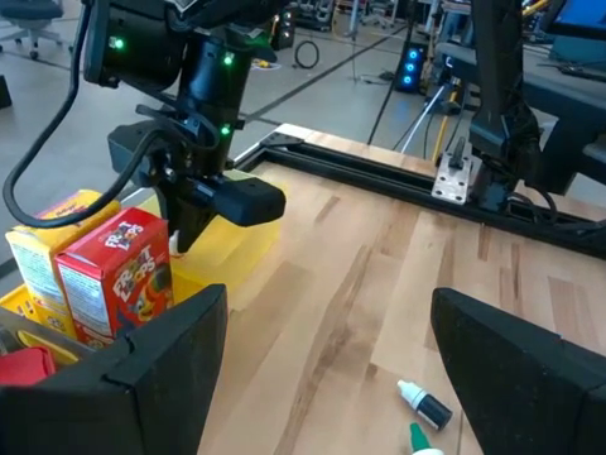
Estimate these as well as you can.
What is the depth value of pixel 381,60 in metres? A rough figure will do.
The camera is 5.06 m from pixel 381,60.
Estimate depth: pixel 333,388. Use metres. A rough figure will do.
0.35 m, roughly.
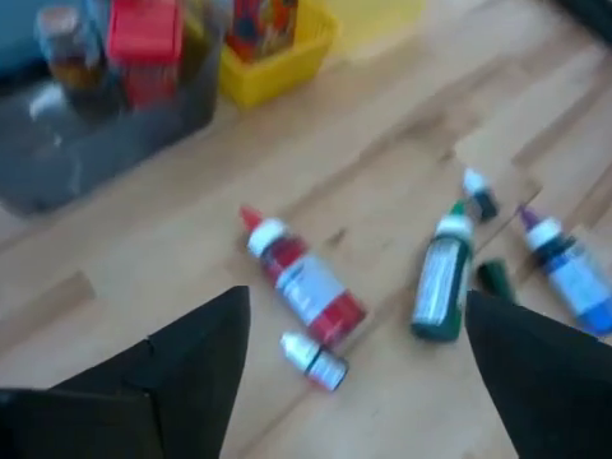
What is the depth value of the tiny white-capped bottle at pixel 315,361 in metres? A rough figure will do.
The camera is 0.27 m from the tiny white-capped bottle at pixel 315,361.
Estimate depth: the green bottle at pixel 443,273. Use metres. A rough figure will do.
0.29 m, roughly.
